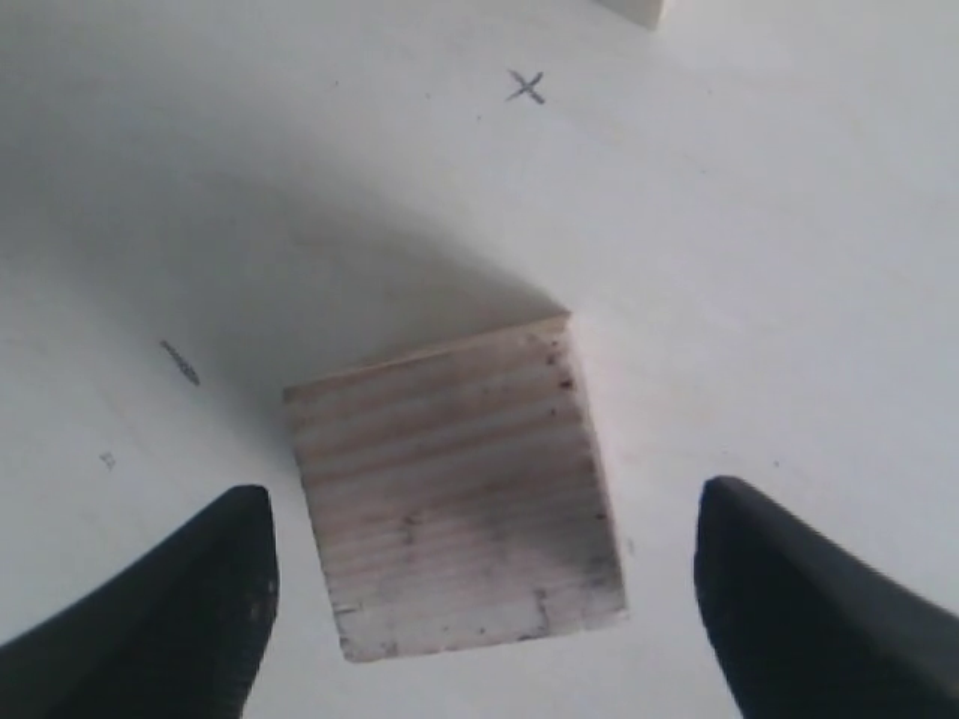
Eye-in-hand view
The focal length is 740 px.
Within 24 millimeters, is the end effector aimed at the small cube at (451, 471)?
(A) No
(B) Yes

(B)

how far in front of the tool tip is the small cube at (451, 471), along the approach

7 millimeters

